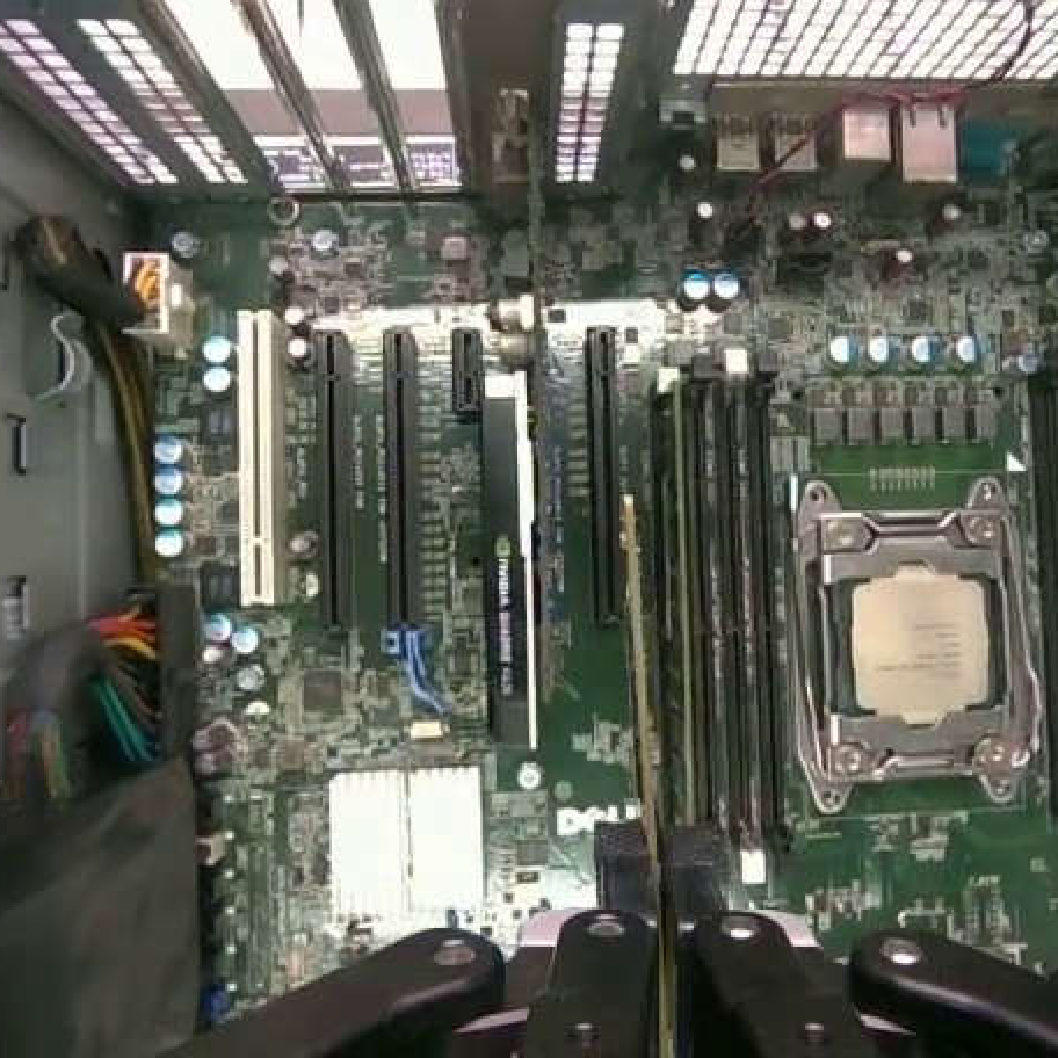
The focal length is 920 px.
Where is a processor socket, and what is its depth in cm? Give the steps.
Pixel: (912, 669)
Endpoints: (907, 510), (920, 777)
Size in pixels = sqrt((920 - 907)^2 + (777 - 510)^2) = 267 px
True size: about 8.3 cm
Distance from the camera = focal length * true size / size in pixels = 920 * 8.3 / 267 = 28.6 cm
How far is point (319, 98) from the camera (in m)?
0.224
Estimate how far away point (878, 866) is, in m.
0.286
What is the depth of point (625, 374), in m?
0.287
